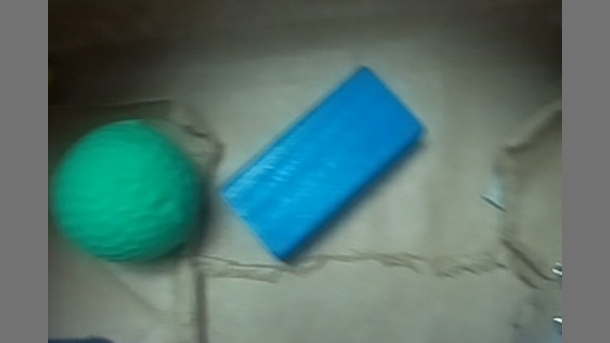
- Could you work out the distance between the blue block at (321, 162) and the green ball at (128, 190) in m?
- around 0.058 m
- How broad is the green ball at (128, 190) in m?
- around 0.043 m
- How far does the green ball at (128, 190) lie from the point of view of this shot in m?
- around 0.143 m
